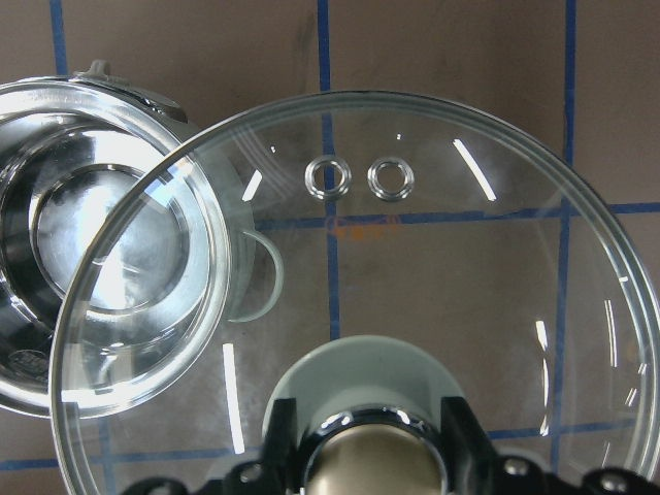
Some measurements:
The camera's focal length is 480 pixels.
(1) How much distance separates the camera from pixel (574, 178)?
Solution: 18.9 cm
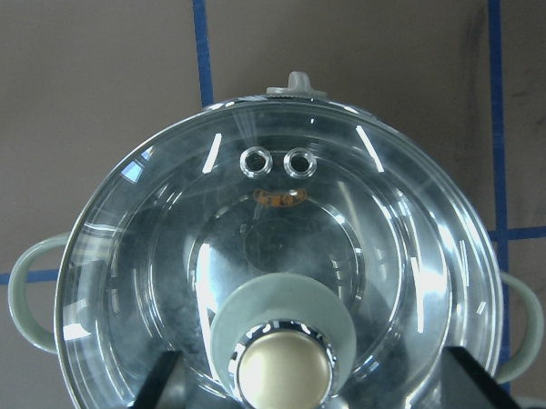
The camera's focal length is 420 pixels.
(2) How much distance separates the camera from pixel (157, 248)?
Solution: 25.9 cm
